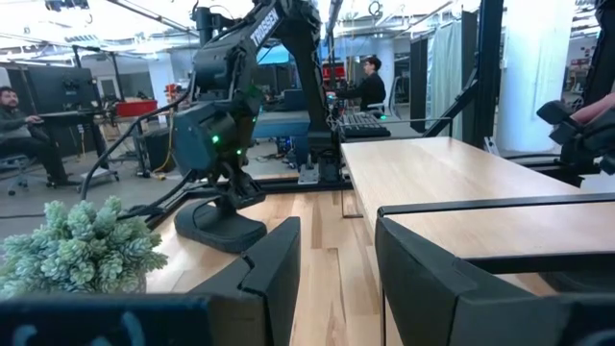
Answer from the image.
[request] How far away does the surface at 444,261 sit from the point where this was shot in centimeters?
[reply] Approx. 7.1 centimeters.
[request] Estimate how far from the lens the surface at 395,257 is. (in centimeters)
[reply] Approx. 8.5 centimeters.
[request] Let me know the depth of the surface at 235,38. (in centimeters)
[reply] Approx. 38.3 centimeters.
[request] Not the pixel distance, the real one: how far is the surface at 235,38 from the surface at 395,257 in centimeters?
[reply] Approx. 37.2 centimeters.
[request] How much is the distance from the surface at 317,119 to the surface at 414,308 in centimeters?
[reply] Approx. 58.9 centimeters.
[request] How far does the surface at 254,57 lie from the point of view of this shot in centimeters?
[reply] Approx. 40.6 centimeters.
